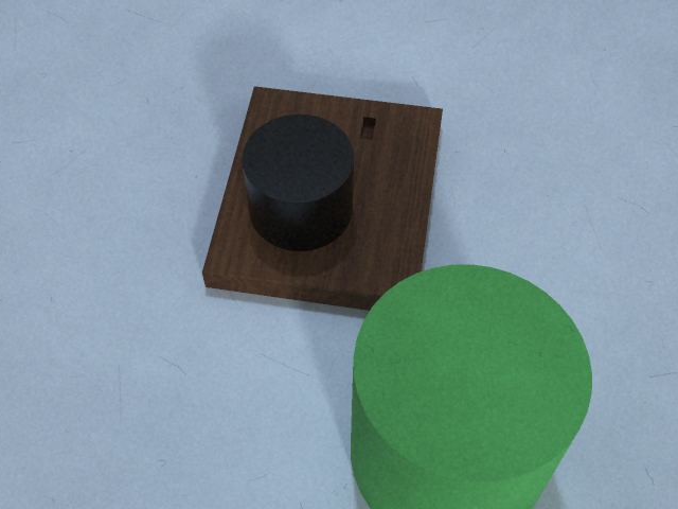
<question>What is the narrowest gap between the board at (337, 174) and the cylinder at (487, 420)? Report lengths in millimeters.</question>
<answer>16mm</answer>
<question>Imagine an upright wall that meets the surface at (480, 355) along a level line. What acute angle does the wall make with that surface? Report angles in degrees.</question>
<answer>90°</answer>
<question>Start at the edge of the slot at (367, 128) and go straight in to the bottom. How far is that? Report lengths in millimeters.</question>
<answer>4mm</answer>
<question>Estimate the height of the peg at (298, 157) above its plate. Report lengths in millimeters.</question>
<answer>25mm</answer>
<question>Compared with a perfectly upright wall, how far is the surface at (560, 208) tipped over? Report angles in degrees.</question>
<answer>90°</answer>
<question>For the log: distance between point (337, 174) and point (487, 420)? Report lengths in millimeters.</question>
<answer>89mm</answer>
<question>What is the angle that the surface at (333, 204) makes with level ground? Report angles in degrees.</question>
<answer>90°</answer>
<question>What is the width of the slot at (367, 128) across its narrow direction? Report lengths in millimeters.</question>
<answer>4mm</answer>
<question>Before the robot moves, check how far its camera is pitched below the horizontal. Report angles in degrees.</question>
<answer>58°</answer>
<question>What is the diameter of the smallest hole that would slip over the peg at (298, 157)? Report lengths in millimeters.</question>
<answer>32mm</answer>
